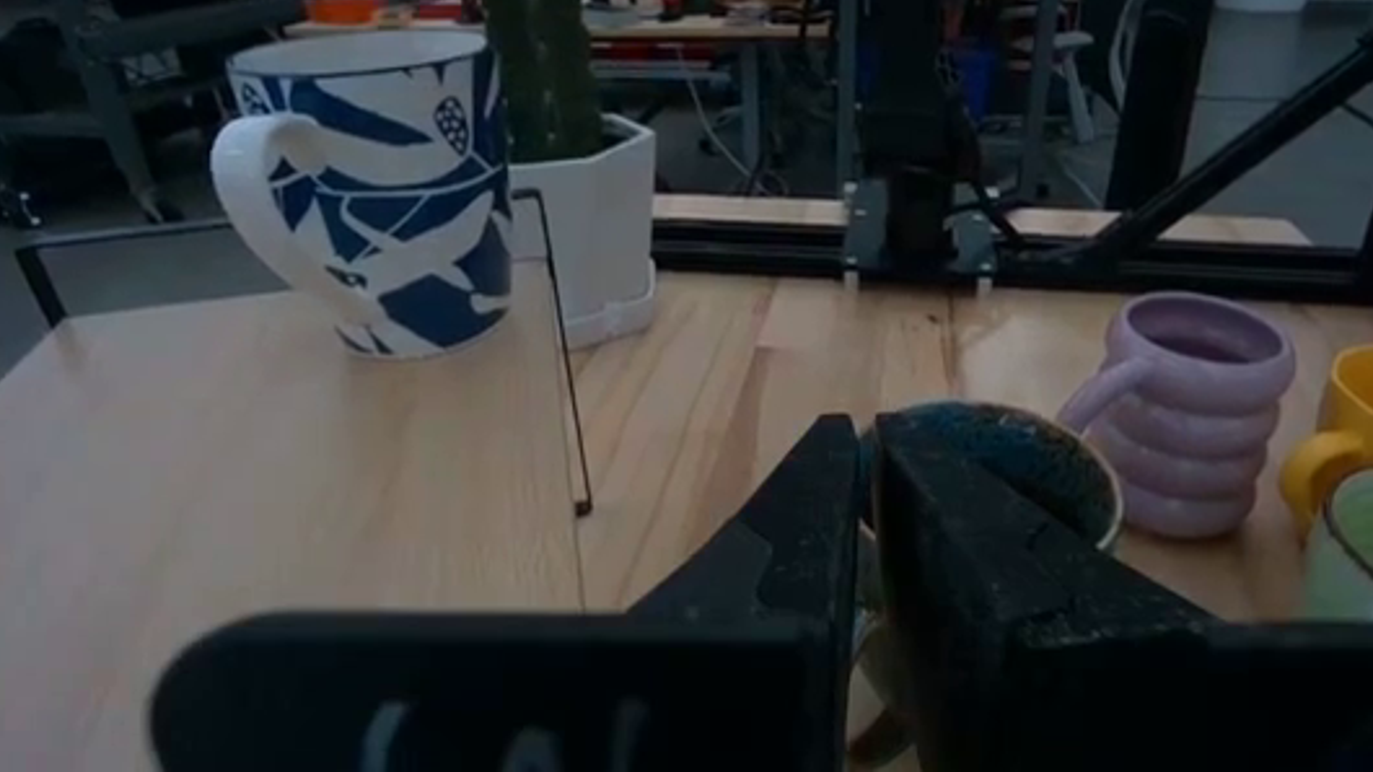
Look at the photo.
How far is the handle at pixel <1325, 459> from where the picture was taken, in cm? Looks like 36.2 cm.
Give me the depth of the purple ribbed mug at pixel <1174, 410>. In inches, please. About 15.3 in.
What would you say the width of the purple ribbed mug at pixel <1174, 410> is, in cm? Looks like 9.1 cm.
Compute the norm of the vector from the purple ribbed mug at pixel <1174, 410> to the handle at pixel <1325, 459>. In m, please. Around 0.063 m.
